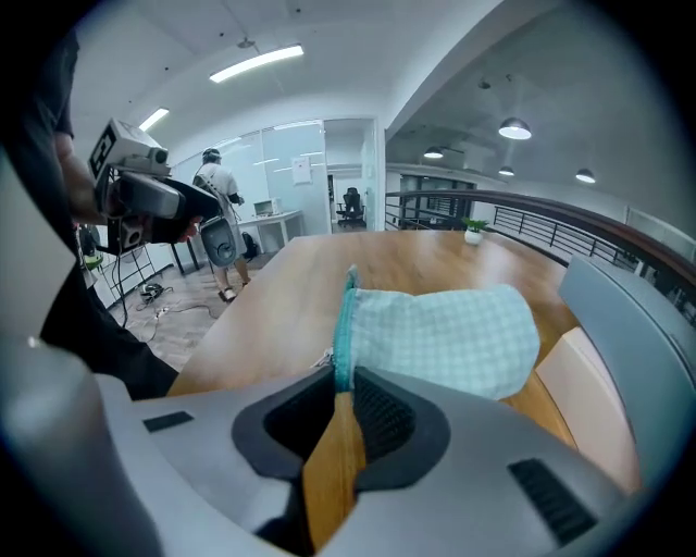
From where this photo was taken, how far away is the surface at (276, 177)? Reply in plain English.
Its depth is about 2.483 metres.

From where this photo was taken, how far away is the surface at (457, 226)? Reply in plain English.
Its depth is about 1.123 metres.

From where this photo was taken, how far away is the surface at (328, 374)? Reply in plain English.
Its depth is about 0.098 metres.

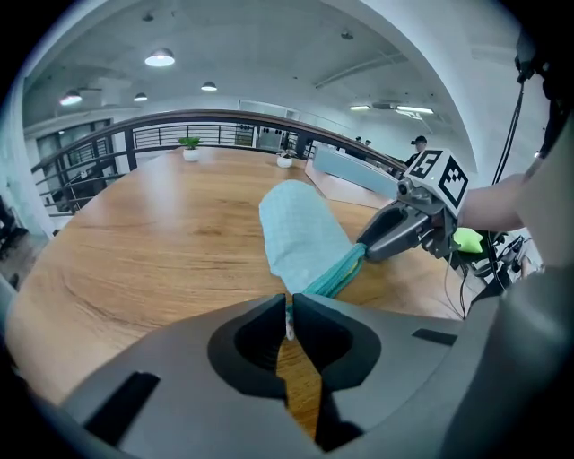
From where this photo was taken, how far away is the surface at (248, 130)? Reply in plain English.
Its depth is about 5.169 metres.

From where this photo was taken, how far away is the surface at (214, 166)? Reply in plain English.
Its depth is about 0.399 metres.

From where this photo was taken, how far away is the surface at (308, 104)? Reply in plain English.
Its depth is about 4.388 metres.

